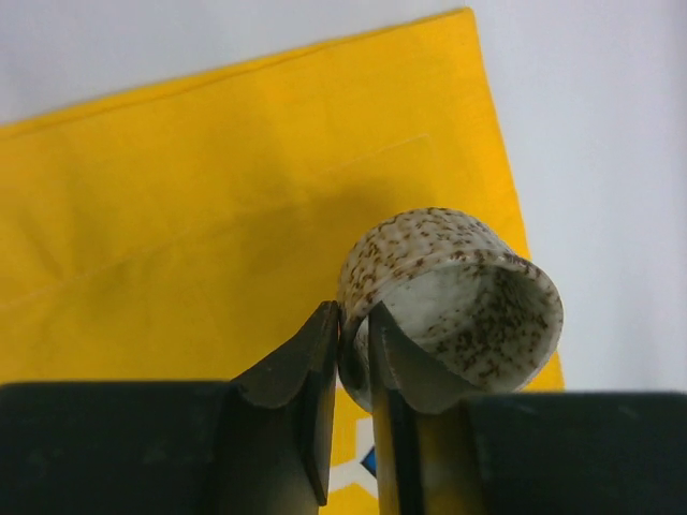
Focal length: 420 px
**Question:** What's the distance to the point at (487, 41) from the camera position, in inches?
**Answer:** 7.8

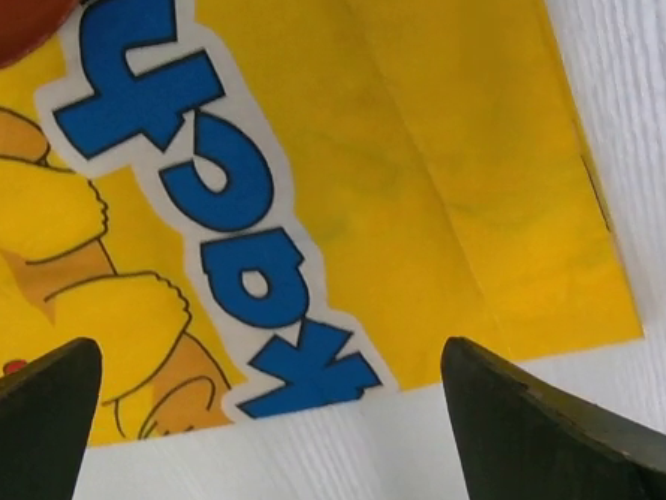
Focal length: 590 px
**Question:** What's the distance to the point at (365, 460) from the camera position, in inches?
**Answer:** 10.8

